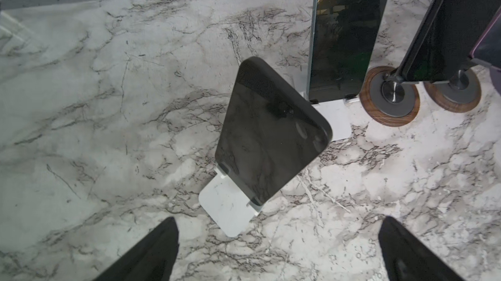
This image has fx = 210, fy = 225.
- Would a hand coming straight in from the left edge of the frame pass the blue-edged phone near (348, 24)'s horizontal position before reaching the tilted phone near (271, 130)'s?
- no
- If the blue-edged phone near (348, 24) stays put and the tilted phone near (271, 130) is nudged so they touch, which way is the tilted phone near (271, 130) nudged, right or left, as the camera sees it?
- right
